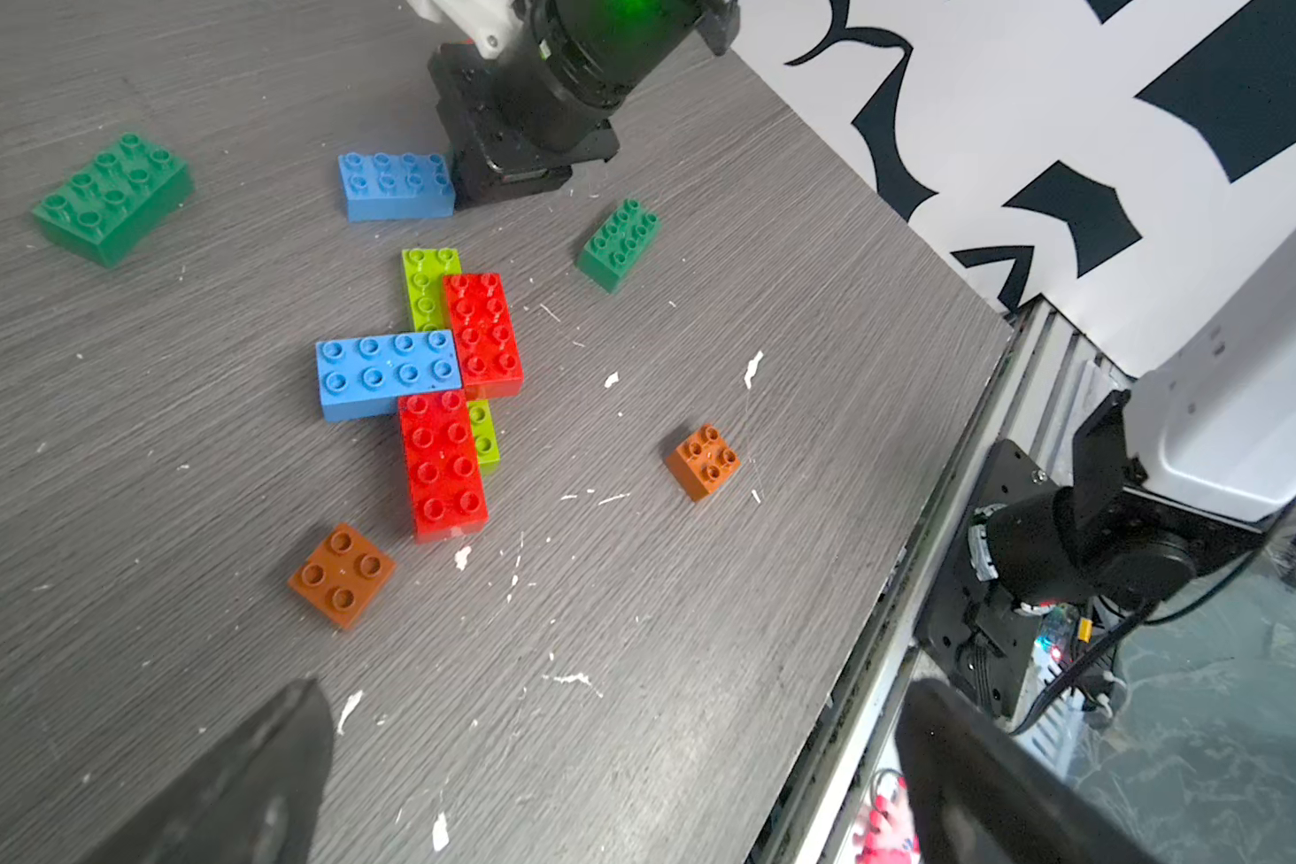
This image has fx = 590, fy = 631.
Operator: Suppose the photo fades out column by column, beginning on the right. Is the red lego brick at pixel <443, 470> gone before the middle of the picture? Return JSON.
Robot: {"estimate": "no"}
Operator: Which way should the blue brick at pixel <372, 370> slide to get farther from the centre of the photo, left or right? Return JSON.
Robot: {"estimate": "left"}
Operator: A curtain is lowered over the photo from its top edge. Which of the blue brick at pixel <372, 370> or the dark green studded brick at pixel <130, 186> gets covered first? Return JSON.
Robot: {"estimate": "the dark green studded brick"}
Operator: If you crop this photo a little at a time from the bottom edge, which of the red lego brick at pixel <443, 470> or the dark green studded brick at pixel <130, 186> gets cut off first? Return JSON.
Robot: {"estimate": "the red lego brick"}
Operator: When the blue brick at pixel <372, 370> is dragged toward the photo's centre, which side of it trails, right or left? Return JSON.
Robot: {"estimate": "left"}
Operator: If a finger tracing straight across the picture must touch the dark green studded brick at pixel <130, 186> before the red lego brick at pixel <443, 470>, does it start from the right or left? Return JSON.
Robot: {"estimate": "left"}
